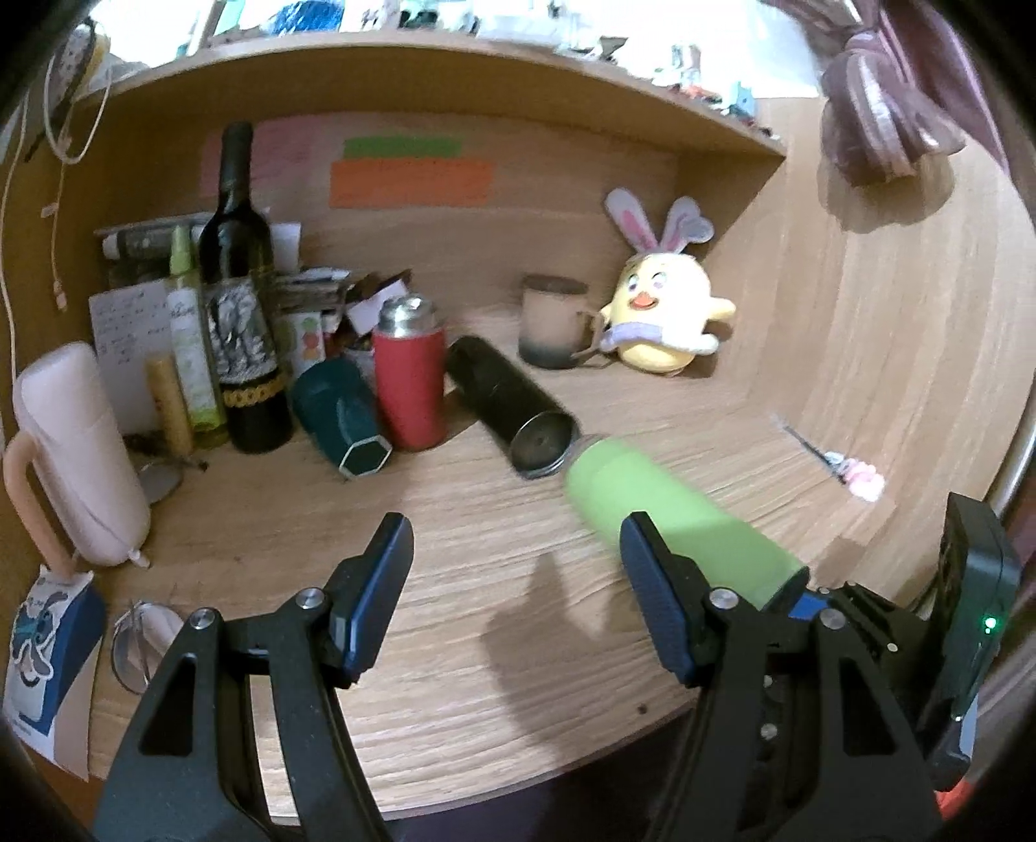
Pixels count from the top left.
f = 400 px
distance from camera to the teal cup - 0.285 metres
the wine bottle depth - 0.254 metres
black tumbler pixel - x=512, y=415
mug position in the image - x=551, y=321
